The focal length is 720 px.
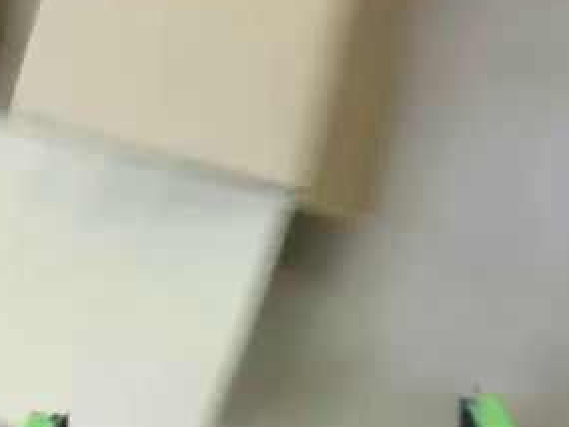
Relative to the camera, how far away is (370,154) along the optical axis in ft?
1.182

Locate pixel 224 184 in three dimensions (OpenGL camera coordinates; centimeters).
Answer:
(-2.3, 1.1, -27.6)

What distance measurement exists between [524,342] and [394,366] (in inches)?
2.58

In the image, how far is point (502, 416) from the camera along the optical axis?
0.443 ft

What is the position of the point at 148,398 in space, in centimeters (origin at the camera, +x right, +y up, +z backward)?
(-5.2, -7.1, -26.9)

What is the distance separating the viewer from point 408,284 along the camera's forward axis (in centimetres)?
35.2

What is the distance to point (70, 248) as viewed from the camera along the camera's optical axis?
302 mm

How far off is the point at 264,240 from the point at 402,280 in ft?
0.372

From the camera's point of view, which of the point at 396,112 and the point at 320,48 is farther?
the point at 396,112

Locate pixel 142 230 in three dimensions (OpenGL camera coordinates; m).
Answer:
(-0.057, -0.007, -0.288)

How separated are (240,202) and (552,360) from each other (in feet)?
0.557

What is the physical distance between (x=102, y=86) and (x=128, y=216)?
5.6 centimetres

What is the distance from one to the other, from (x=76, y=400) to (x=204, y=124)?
12.6 centimetres

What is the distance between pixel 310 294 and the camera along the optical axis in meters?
0.371

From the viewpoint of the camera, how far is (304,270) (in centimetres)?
37.3

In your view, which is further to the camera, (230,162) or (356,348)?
(356,348)

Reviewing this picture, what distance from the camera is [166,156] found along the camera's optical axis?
0.267m

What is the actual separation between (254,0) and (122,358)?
0.149 metres

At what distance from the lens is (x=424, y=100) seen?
0.358 meters

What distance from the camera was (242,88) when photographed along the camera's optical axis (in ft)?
0.853

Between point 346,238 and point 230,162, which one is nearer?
point 230,162
